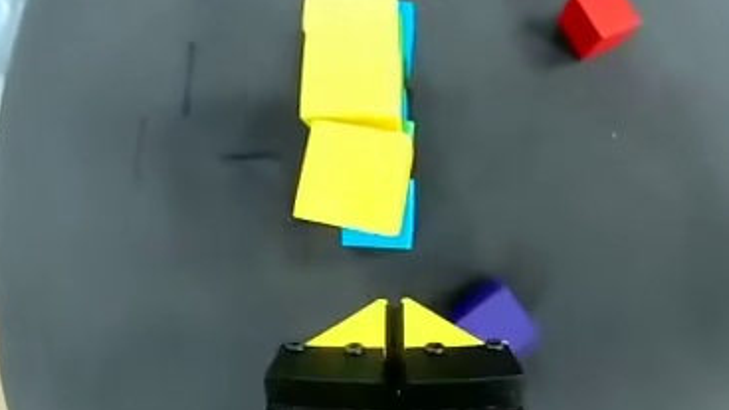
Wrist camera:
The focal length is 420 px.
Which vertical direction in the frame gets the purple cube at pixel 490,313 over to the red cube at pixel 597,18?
up

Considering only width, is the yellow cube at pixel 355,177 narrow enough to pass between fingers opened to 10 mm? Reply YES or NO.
NO

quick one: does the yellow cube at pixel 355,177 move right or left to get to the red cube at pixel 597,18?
right

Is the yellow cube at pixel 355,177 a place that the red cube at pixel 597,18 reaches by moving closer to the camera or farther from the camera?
closer

